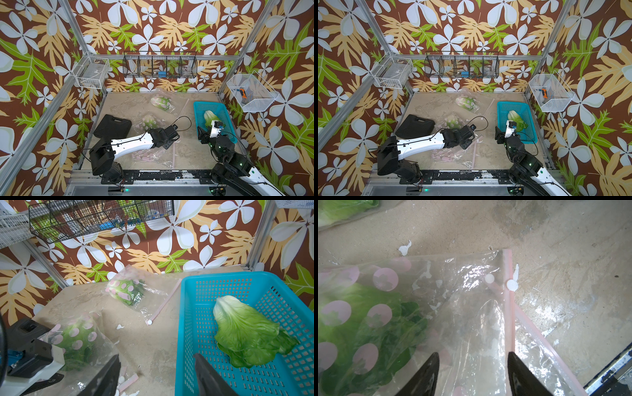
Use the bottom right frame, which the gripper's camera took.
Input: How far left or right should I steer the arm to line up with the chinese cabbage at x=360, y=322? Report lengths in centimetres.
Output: That's 12.4 cm to the left.
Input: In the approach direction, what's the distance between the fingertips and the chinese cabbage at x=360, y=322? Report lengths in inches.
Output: I'd say 1.3 in.
